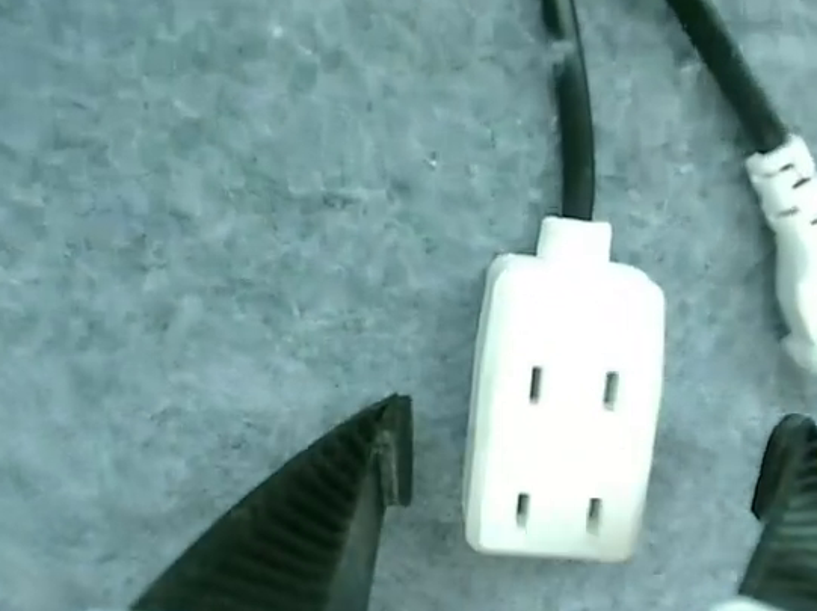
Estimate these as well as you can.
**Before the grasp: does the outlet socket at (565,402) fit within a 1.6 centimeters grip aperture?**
No.

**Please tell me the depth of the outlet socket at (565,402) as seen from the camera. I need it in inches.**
About 4.5 inches.

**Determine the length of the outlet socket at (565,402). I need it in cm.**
close to 5.9 centimeters

